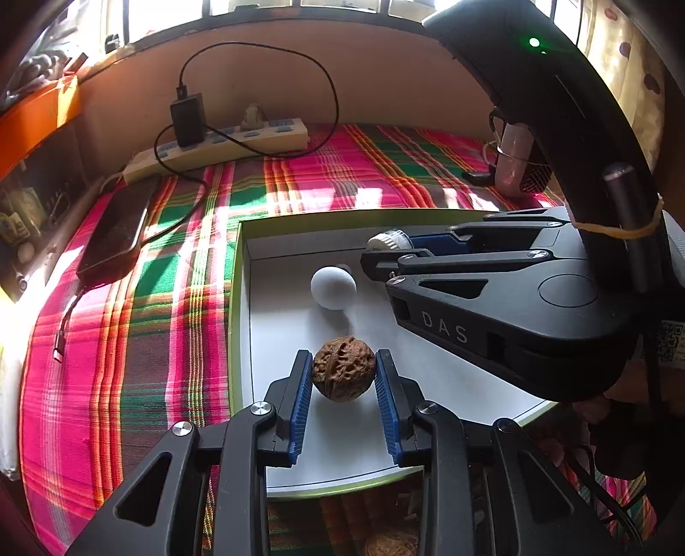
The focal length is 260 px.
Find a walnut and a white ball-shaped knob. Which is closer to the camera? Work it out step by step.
Walnut: at (343, 369), depth: about 10.8 cm
White ball-shaped knob: at (334, 288), depth: about 14.3 cm
Depths: 10.8 < 14.3
Answer: walnut
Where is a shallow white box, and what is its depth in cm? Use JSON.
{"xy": [277, 319], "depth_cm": 15.0}
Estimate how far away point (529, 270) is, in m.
0.062
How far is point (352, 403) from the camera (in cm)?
12.4
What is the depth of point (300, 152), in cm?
29.8
